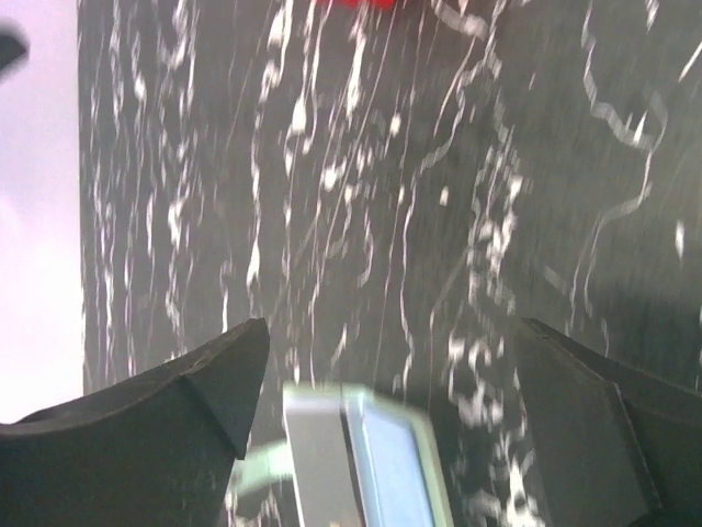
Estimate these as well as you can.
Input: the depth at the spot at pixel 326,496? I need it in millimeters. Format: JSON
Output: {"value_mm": 281}
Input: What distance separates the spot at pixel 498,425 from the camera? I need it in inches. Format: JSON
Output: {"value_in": 8.4}
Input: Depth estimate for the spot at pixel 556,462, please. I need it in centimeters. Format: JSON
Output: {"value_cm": 10.4}
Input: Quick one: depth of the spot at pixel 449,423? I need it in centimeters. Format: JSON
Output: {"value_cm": 23.3}
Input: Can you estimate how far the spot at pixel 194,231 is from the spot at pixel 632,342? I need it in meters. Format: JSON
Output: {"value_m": 0.340}
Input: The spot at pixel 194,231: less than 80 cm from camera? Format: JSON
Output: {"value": true}
